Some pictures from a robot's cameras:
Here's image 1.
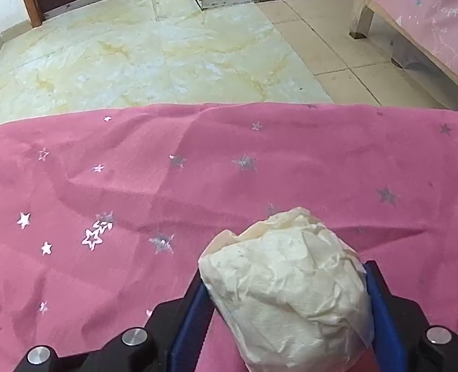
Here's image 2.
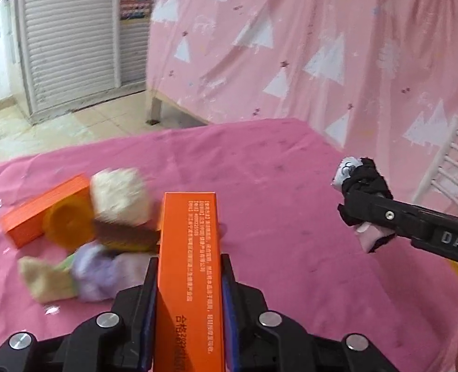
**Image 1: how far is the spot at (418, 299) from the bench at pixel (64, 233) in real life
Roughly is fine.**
It's about 7 inches.

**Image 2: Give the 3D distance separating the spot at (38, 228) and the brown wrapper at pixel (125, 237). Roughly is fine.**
Around 4 inches.

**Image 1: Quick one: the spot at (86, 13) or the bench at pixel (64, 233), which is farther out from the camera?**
The spot at (86, 13) is further.

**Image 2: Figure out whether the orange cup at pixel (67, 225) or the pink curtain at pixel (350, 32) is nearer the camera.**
The orange cup is in front.

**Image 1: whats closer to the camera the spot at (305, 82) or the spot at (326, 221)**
It's the spot at (326, 221).

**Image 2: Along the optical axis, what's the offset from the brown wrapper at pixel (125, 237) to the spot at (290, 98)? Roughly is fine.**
Looks like 40 inches.

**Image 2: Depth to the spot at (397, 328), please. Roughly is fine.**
Its depth is about 8 inches.

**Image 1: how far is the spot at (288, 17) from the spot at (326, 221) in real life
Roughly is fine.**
~71 inches

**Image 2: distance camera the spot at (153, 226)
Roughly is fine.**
Roughly 10 inches.

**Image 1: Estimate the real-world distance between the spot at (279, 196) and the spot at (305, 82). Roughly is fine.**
The distance is about 50 inches.

